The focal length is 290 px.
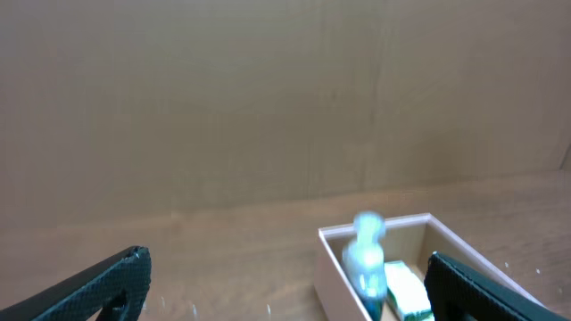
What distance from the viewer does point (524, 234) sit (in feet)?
1.876

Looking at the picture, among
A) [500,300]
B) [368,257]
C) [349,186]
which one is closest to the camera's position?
[500,300]

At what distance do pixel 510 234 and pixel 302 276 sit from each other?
17.16 inches

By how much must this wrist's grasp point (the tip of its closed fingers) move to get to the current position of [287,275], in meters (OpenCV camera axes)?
(0.002, 0.150, 0.374)

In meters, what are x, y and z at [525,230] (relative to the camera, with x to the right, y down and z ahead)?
(0.484, 0.140, 0.581)

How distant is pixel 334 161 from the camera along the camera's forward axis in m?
0.676

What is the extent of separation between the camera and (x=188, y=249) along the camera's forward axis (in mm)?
520

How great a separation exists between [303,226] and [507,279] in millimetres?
337

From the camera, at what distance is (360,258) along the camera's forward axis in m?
0.330

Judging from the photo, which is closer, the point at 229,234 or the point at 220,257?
the point at 220,257

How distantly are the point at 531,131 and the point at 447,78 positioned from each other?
0.342m

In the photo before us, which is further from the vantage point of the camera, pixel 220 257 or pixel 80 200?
pixel 80 200

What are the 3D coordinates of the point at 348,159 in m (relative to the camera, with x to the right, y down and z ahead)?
(0.144, -0.006, 0.682)

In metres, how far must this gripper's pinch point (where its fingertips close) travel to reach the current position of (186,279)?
0.423

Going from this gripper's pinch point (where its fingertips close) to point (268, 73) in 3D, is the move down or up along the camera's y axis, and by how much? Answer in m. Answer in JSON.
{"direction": "up", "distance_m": 0.203}

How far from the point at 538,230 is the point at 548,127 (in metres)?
0.377

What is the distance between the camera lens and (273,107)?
0.587m

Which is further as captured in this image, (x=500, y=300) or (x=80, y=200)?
(x=80, y=200)

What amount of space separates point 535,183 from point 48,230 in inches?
45.76

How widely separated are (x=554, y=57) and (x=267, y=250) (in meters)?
0.823

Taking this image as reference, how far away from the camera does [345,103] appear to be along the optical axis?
623mm

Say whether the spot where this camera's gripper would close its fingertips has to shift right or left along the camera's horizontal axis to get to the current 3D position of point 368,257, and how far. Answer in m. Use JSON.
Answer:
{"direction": "right", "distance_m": 0.093}

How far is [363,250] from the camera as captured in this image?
0.331m

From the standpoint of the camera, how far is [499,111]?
0.729m

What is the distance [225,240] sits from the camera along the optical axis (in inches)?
21.48

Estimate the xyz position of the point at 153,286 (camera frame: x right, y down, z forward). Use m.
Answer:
(-0.205, 0.192, 0.442)

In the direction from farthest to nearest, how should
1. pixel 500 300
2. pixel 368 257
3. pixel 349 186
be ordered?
pixel 349 186, pixel 368 257, pixel 500 300
